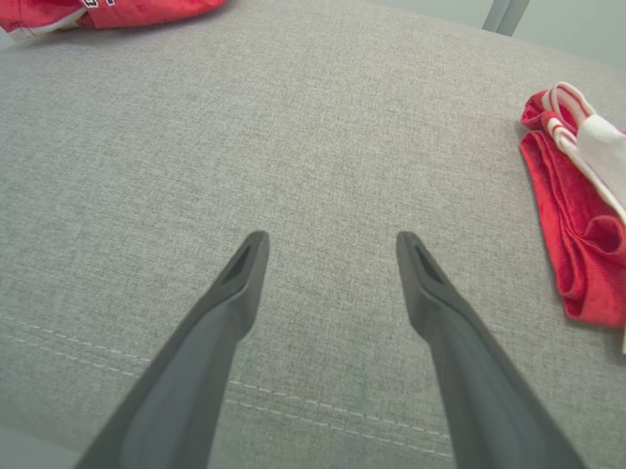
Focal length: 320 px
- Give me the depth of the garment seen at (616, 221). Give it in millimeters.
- 144 mm
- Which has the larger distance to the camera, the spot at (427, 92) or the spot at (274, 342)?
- the spot at (427, 92)
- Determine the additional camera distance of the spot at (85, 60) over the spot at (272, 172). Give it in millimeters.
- 47 mm
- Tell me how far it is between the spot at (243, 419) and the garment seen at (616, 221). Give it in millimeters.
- 194 mm
